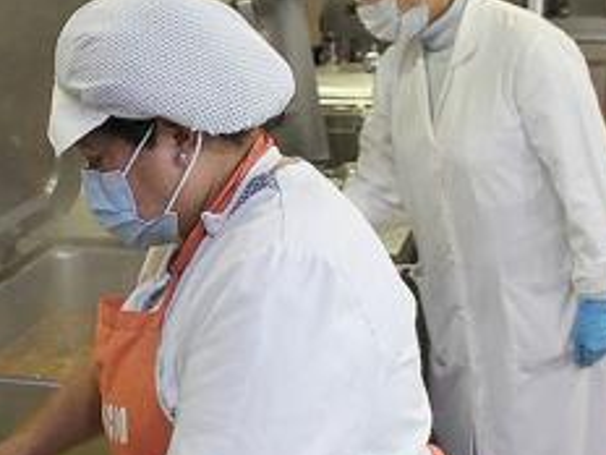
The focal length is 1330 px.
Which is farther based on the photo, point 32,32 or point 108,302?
point 32,32

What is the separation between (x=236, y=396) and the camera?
1.14 metres

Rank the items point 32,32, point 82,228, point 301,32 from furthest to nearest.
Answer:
1. point 301,32
2. point 82,228
3. point 32,32

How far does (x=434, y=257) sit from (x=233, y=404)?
1.37m

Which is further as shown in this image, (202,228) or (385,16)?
(385,16)

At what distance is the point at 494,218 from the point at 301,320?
1.27m

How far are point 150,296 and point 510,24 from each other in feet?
3.97

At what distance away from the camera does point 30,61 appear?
88.3 inches

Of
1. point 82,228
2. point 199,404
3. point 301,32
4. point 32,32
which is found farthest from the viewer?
point 301,32

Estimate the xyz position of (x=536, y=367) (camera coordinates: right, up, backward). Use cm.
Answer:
(41, -25, -245)

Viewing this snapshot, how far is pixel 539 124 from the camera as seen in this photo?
7.51 feet

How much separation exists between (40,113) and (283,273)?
135 centimetres

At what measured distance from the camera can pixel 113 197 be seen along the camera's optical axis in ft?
4.09

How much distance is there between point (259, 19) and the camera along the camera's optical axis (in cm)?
330

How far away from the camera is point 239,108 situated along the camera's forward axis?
3.87ft

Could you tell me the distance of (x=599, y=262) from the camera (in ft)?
7.55

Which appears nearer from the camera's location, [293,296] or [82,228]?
[293,296]

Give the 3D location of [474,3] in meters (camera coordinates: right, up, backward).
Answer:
(0.29, 0.39, -2.40)

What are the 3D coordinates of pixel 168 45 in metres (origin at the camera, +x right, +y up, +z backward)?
(-0.12, 0.16, -1.15)

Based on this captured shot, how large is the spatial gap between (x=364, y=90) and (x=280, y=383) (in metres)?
2.82

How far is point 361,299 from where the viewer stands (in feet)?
3.94

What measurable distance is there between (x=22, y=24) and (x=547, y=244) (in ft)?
3.20

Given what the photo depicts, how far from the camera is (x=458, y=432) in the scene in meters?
2.54
